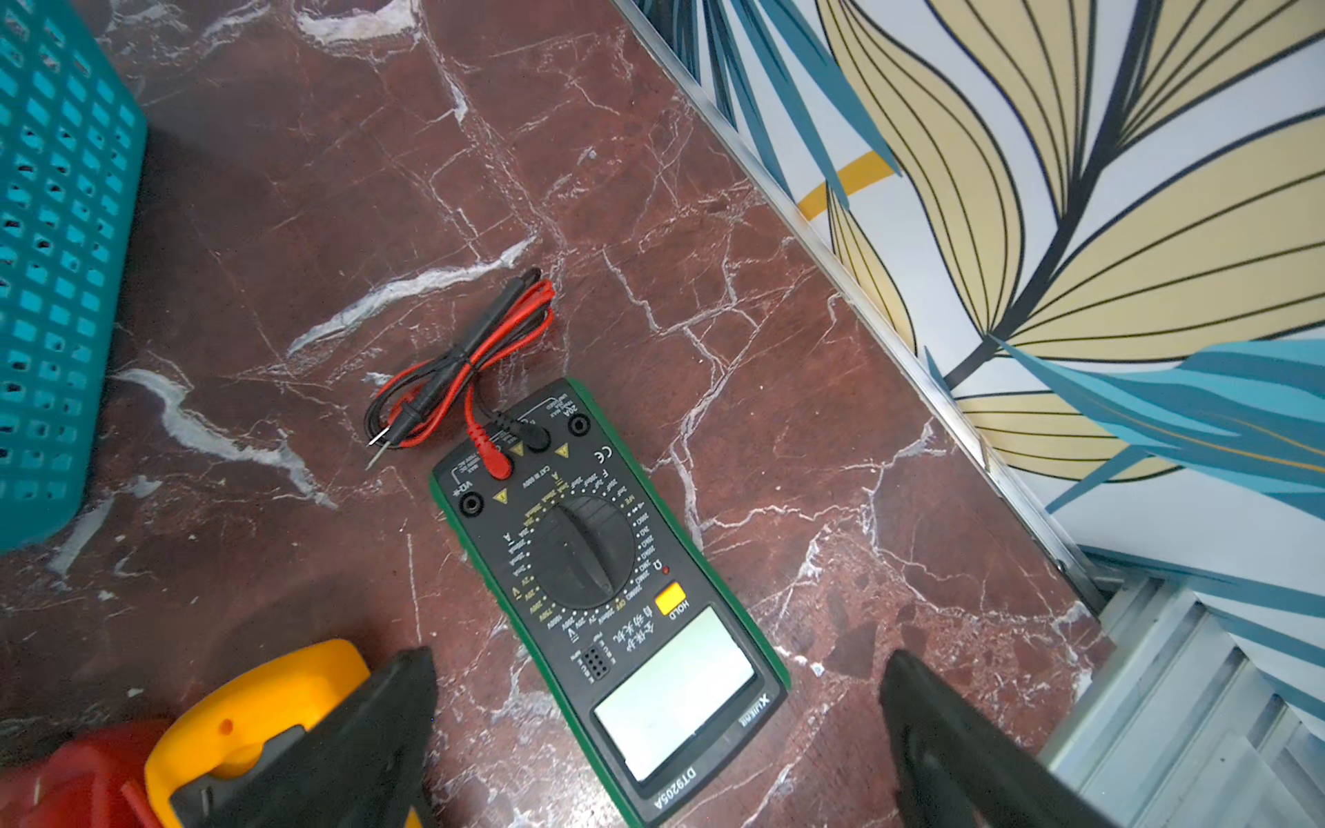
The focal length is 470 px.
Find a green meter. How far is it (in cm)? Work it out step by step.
Pixel: (664, 674)
Edge pixels: (530, 654), (689, 541)
Span in the image = sqrt((689 - 530)**2 + (654 - 541)**2) = 195 px
Real span ~ 8.0 cm
Depth = focal length * real span / span in the image = 470 * 8.0 / 195 = 19.3 cm
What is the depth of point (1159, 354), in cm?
20.6
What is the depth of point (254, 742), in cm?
16.3
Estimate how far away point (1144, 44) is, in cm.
15.5
